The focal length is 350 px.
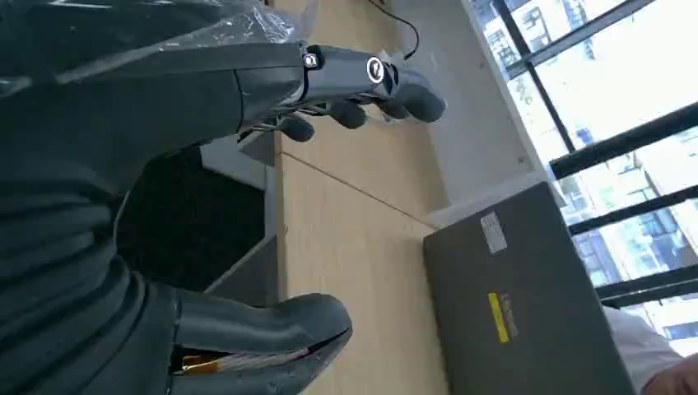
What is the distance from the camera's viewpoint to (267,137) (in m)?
0.55

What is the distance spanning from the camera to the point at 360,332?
0.43 metres

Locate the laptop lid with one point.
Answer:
(519,305)

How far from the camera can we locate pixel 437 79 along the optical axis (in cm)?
99.5

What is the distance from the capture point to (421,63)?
1.04m

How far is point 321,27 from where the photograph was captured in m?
0.66
